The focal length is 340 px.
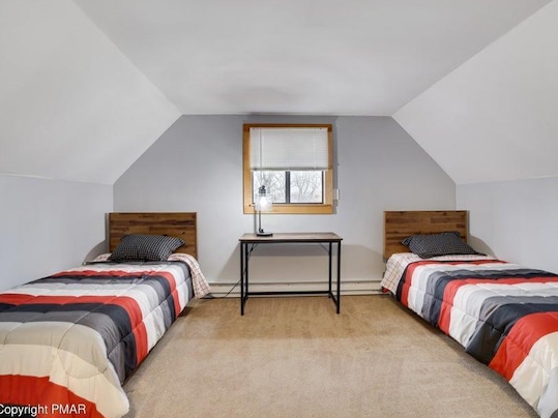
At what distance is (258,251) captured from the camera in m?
4.14

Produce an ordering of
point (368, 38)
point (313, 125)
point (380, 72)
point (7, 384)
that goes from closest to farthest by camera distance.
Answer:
1. point (7, 384)
2. point (368, 38)
3. point (380, 72)
4. point (313, 125)

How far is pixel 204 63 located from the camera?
2700 mm

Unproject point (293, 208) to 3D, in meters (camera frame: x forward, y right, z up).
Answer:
(4.15, 0.18, 0.01)

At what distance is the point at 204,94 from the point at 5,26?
1801 mm

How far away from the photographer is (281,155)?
4089 millimetres

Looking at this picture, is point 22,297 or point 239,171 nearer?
point 22,297

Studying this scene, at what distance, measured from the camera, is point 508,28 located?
2074 mm

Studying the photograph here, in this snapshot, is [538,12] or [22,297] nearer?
[538,12]

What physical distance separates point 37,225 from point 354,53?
2.91m

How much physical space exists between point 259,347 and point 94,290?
1.30 metres

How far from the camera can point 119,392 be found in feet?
5.65

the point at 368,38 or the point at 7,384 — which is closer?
the point at 7,384

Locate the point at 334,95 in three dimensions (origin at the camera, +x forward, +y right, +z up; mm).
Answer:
(3404, 557, 1126)

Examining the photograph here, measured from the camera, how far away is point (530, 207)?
3.19 metres

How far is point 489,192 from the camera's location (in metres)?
3.74

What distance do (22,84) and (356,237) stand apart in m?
3.41

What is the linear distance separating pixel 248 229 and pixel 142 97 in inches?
71.1

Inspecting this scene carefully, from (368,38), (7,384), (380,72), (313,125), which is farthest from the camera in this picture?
(313,125)

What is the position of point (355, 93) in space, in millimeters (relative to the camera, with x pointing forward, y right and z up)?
(3345, 751, 1129)

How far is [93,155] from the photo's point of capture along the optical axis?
133 inches

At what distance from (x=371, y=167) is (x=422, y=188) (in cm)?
70

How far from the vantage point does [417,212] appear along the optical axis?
4123mm
